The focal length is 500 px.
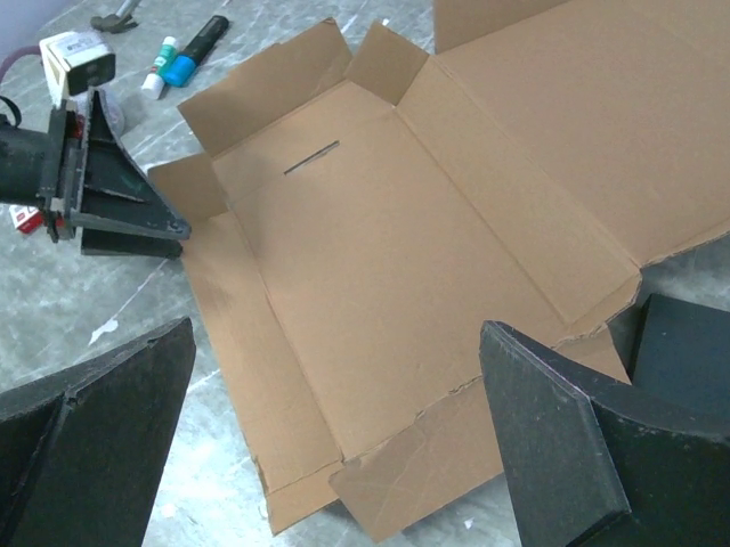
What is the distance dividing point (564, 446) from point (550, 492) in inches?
0.53

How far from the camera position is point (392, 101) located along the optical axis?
46.9cm

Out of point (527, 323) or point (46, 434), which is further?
point (527, 323)

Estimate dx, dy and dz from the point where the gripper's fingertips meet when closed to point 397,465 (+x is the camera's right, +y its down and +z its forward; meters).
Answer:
(0.027, 0.089, 0.126)

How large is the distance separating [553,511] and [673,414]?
33mm

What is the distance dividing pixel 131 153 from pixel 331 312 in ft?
1.042

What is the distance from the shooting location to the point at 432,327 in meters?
0.368

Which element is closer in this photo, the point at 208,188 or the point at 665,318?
the point at 665,318

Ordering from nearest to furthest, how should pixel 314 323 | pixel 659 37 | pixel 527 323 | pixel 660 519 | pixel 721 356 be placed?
1. pixel 660 519
2. pixel 721 356
3. pixel 527 323
4. pixel 314 323
5. pixel 659 37

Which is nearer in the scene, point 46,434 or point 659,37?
point 46,434

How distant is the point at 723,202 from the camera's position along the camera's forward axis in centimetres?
34.9

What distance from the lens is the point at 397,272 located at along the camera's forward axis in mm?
395

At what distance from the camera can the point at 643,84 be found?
0.408 meters

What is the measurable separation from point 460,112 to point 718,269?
224mm

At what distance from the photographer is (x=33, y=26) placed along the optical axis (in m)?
0.716

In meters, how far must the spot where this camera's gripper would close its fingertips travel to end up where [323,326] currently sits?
0.245

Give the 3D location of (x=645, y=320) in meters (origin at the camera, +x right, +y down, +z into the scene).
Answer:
(0.175, 0.030, 0.311)

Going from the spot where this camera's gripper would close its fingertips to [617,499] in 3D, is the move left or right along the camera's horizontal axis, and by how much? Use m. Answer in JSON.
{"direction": "right", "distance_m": 0.046}

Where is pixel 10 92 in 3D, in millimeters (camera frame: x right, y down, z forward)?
(-483, -246, 657)

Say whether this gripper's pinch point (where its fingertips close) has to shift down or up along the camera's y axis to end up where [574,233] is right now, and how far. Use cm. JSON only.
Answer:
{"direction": "up", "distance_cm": 4.6}

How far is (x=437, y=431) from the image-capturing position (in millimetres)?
276

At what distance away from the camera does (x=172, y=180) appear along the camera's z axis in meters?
0.432

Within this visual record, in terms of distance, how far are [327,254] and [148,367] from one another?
30.4 cm

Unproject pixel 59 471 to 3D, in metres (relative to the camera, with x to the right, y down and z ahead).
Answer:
(-0.051, 0.033, 0.081)

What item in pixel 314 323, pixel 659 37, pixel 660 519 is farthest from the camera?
pixel 659 37

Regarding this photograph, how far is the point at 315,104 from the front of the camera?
497 mm

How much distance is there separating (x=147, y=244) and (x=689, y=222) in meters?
0.412
